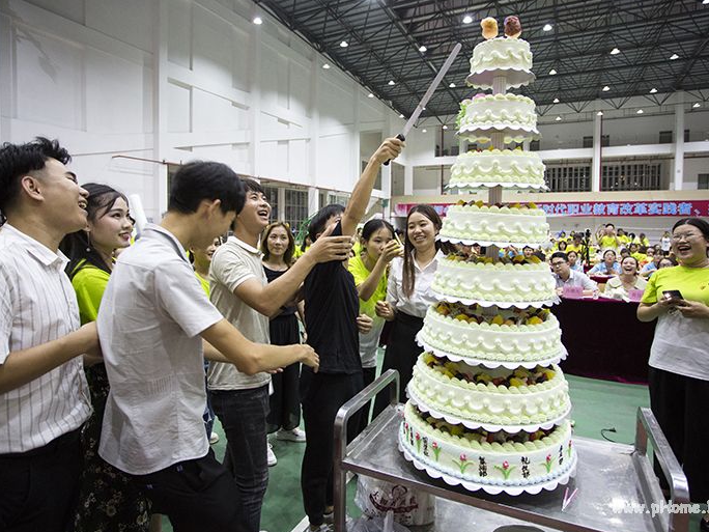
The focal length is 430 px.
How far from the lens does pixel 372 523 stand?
1.92 metres

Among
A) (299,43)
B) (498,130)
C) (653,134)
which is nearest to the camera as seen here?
(498,130)

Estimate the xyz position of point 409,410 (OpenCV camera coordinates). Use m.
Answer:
(0.21, 0.56, 1.69)

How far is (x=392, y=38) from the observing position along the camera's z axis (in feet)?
42.7

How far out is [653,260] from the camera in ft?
27.2

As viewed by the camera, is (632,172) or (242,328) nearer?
(242,328)

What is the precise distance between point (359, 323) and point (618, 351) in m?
4.01

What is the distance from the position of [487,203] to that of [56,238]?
57.0 inches

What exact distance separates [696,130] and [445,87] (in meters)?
11.6

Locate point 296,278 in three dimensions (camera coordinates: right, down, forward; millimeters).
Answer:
(-204, 44, 1531)

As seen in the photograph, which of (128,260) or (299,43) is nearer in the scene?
(128,260)

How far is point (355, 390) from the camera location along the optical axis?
1.99 metres

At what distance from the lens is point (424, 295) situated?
2.49 m

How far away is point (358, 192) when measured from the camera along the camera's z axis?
67.6 inches

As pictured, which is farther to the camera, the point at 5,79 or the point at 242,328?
the point at 5,79

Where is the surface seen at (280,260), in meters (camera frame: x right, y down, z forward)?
(-0.53, -0.04, 3.10)

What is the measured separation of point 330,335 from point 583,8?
42.6 feet

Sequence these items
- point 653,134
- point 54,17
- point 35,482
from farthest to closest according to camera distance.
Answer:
1. point 653,134
2. point 54,17
3. point 35,482

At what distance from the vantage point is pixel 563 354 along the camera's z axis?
62.4 inches

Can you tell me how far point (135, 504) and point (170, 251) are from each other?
3.28ft

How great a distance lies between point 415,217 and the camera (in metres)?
2.62

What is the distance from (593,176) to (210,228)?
21.1m

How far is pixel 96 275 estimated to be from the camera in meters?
1.55
